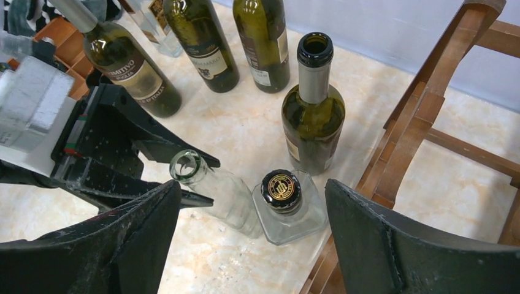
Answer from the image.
Input: Identify whether the olive-green wine bottle at pixel (313,106) is left or right of the gripper in the image.
Output: right
Input: Check the distance from my fingertips to the green wine bottle at pixel (259,15).
Output: 29.1 centimetres
Input: how far till the fingertips are even with the olive-green wine bottle at pixel (313,106)
Output: 12.8 centimetres
